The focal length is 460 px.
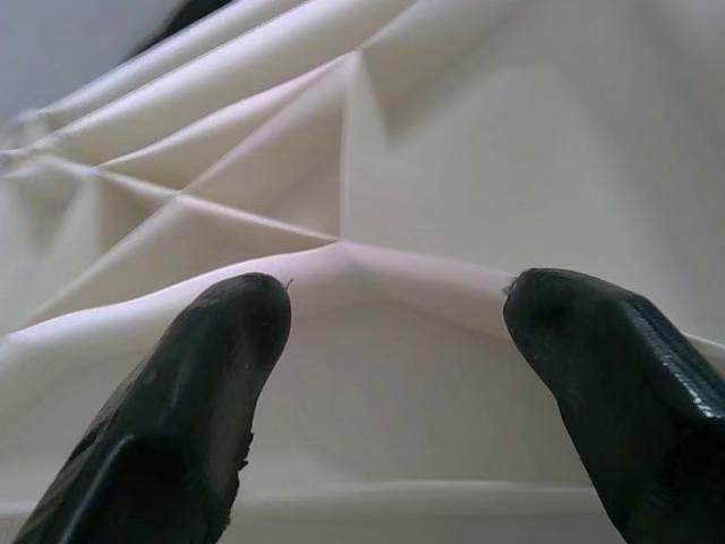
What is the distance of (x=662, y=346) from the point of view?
63 mm

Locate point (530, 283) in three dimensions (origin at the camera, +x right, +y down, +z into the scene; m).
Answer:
(0.033, 0.002, 0.092)

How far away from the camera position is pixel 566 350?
8.0 centimetres

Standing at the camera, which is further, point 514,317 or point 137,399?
point 514,317

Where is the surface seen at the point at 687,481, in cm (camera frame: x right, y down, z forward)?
(3.9, 2.5, 5.6)

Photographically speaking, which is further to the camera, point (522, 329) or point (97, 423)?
point (522, 329)

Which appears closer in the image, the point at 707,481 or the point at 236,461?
the point at 707,481

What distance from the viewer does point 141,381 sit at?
0.201 ft

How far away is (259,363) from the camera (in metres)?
0.087

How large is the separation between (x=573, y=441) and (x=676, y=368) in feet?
0.079

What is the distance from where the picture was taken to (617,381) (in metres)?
0.067

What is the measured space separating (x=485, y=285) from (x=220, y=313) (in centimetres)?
6.4

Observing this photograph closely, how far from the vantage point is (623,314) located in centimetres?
6.8

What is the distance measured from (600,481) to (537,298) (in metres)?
0.033

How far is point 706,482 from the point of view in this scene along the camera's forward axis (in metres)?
0.054

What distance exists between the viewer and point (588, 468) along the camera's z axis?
2.91 inches

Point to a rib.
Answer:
(373, 266)
